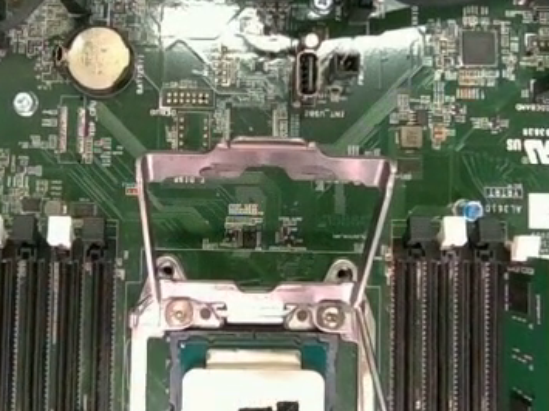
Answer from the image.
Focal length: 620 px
Input: distance from camera to pixel x=480, y=39? I need it in m.
Output: about 0.203 m
Input: How far back from the lens is pixel x=308, y=96? I need it in m.
Output: about 0.186 m
Input: depth from camera for pixel x=47, y=8
I need it in m.
Output: about 0.192 m
Input: Depth estimate for pixel x=534, y=62, please. I need it in m.
Output: about 0.204 m
Input: the depth at pixel x=44, y=218? I need it in m.
Output: about 0.189 m
Input: Pixel x=87, y=410 — depth? I need it in m.
Output: about 0.186 m
